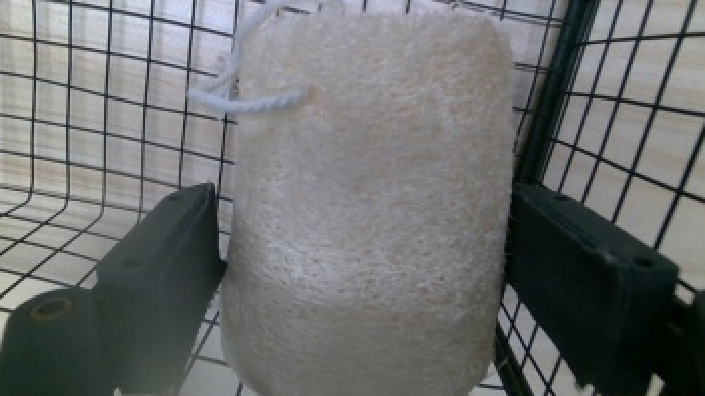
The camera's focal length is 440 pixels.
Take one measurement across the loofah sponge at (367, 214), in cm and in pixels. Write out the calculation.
True span ~ 4.6 cm
Edges: (233, 203), (505, 227)
Span in pixels = sqrt((505 - 233)**2 + (227 - 203)**2) = 273 px
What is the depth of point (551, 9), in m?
0.120
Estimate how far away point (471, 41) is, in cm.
6.3
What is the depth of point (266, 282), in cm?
7.1
